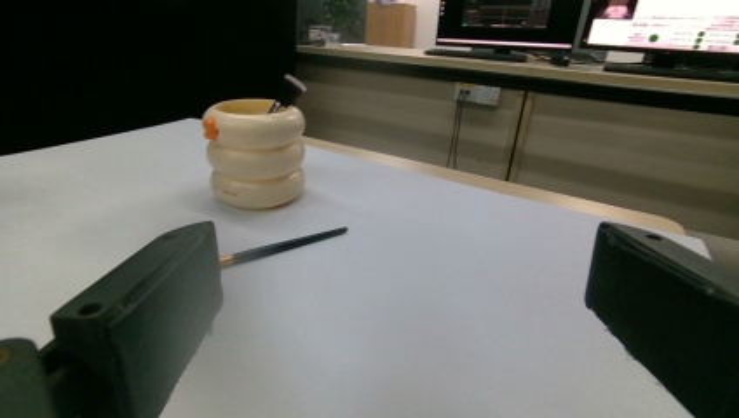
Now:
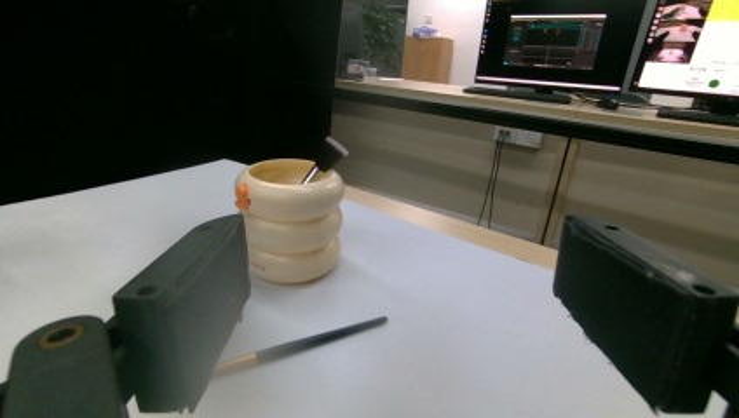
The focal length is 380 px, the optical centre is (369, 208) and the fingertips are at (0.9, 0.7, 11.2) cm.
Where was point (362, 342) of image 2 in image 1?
[326, 247]
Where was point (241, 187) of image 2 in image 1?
[208, 119]
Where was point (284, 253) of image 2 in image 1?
[252, 180]
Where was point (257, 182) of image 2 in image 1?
[223, 114]
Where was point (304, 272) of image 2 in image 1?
[271, 198]
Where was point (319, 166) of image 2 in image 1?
[281, 102]
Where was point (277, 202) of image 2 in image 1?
[243, 132]
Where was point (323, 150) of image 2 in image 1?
[282, 88]
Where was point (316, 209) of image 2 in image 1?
[279, 138]
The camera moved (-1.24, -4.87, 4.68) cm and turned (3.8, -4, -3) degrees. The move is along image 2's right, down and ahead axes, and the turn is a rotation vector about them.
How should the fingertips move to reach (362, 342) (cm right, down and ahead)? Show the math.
Match in image 1: (326, 247)
Lens distortion: small
Without the rotation = (326, 247) rotated by (-3.8, 4, 3) degrees = (350, 271)
Shift in y = 271 - 342 = -71 px
Pixels from centre = 271 - 208 = 63 px
Depth = (focal length * move down - pixels from centre * move ahead) / shift = (380 * (-4.87) - 63 * 4.68) / (-71) = (-1850.6 - 294.84) / (-71) = -2145.44 / (-71) = 30.2 cm
Right of the camera = (x - centre x) * depth / focal length = (362 - 369) * 30.2 / 380 = -0.6 cm
Down from the camera = (y - centre y) * depth / focal length = (342 - 208) * 30.2 / 380 = 10.6 cm
Offset = (right, down, depth) - fingertips = (-0.6, 10.6, 30.2) - (0.9, 0.7, 11.2) = (-1.5, 9.9, 19.0) cm
Between the fingers? no
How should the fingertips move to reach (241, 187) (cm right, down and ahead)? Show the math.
Match in image 1: (208, 119)
Lens distortion: small
Without the rotation = (208, 119) rotated by (-3.8, 4, 3) degrees = (244, 140)
Shift in y = 140 - 187 = -47 px
Pixels from centre = 140 - 208 = -68 px
Depth = (focal length * move down - pixels from centre * move ahead) / shift = (380 * (-4.87) - (-68) * 4.68) / (-47) = (-1850.6 - (-318.24)) / (-47) = -1532.36 / (-47) = 32.6 cm
Right of the camera = (x - centre x) * depth / focal length = (241 - 369) * 32.6 / 380 = -11.0 cm
Down from the camera = (y - centre y) * depth / focal length = (187 - 208) * 32.6 / 380 = -1.8 cm
Offset = (right, down, depth) - fingertips = (-11.0, -1.8, 32.6) - (0.9, 0.7, 11.2) = (-11.9, -2.5, 21.4) cm
Between the fingers? no
